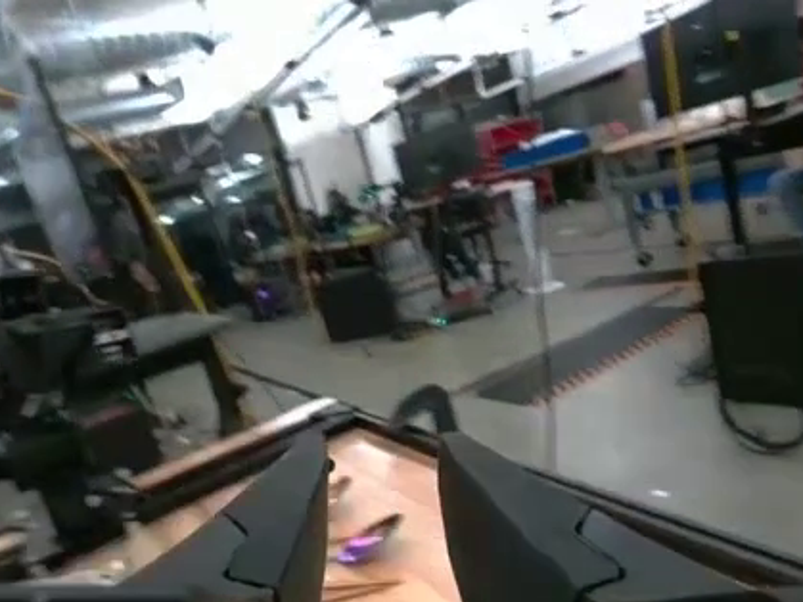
From the hand camera's perspective, the iridescent spoon @ <361, 549> is offset from the gripper centerline by 29 centimeters down.
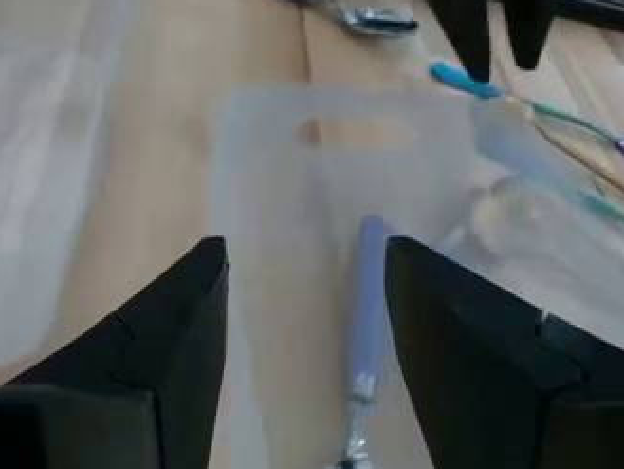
From the hand camera's perspective, the handle @ <368, 318> is offset from the gripper centerline by 11 centimeters down.
